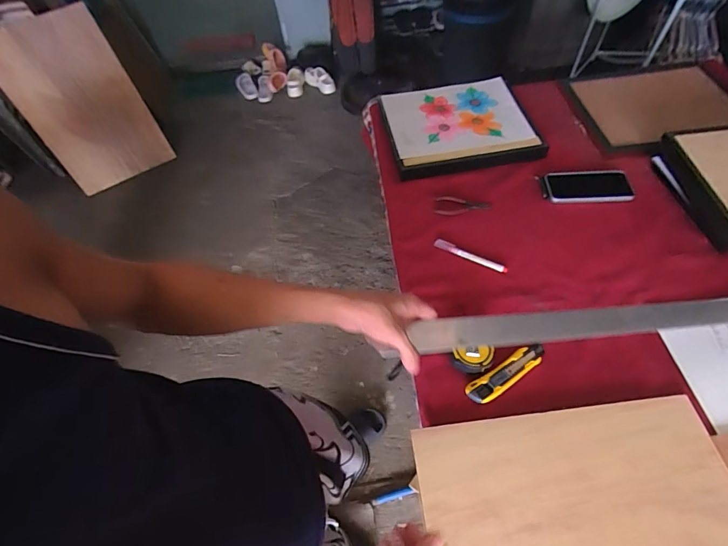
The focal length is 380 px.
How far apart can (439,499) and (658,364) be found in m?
0.386

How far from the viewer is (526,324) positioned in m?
0.473

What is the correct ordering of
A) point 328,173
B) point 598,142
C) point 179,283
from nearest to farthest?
point 179,283, point 598,142, point 328,173

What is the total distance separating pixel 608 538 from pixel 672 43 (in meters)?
2.011

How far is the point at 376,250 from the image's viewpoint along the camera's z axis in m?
1.736

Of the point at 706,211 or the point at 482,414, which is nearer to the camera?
the point at 482,414

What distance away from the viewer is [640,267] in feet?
2.233

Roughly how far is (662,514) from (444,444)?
272 mm

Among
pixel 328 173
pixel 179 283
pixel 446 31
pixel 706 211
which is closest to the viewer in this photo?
pixel 179 283

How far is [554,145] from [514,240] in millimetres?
290

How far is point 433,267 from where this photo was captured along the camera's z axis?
71.6cm

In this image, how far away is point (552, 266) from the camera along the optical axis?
695 millimetres

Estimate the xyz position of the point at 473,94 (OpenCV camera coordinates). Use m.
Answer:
(0.271, -0.445, 0.954)

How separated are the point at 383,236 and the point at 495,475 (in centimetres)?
132.1

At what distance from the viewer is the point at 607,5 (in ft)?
5.919

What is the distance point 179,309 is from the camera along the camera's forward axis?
38.9 centimetres

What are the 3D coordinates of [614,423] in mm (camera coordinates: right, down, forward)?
(351, 211, 536)

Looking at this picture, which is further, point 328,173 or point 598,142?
point 328,173

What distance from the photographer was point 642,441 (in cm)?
52.2

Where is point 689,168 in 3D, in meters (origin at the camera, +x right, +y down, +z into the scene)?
(0.607, -0.196, 0.715)

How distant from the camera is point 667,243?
0.698 m

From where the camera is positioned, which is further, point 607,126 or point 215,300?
point 607,126

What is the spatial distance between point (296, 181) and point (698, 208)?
5.442 feet
